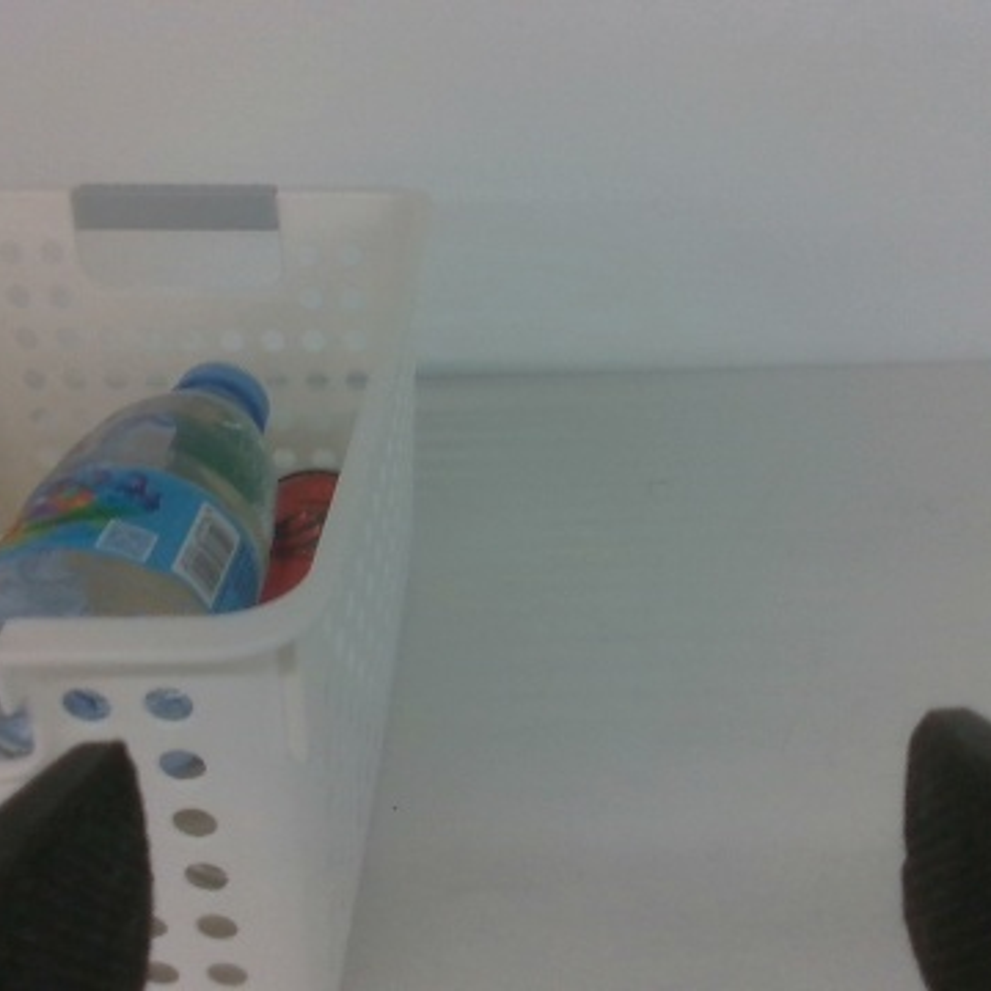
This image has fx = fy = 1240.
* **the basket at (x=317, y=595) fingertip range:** 0.12 meters
